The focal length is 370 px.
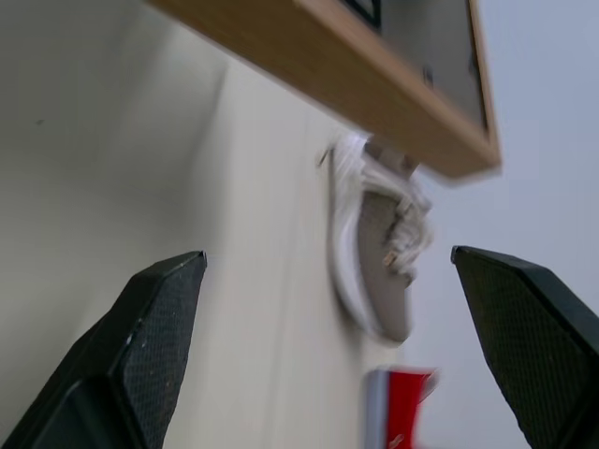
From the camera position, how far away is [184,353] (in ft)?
0.286

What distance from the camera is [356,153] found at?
1.299ft

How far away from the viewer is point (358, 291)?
0.339m

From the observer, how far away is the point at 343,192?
38.9 centimetres

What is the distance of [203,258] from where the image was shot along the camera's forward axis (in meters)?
0.103

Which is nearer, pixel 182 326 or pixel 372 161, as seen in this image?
pixel 182 326

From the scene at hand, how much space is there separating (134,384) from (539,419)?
72mm

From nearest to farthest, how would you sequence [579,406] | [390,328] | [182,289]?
[579,406]
[182,289]
[390,328]

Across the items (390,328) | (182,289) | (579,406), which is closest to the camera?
(579,406)

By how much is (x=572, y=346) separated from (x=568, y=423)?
13 millimetres

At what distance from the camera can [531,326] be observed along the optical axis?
0.069 m

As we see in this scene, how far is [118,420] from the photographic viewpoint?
5.9 cm

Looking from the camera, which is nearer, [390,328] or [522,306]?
[522,306]

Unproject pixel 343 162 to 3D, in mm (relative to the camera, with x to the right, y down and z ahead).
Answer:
(52, -66, 395)

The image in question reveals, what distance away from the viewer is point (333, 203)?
39.5cm

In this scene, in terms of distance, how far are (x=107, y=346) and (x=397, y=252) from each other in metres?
0.351

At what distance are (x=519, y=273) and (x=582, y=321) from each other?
1.4 cm

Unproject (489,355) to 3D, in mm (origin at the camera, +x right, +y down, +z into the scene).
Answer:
(45, 30, 84)

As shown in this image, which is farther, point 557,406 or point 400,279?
point 400,279

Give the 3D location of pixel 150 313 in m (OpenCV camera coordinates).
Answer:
(-0.026, 0.016, 0.065)

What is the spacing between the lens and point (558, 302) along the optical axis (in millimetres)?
66

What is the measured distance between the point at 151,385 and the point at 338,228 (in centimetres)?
31.1

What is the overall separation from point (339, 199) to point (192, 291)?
30.8cm
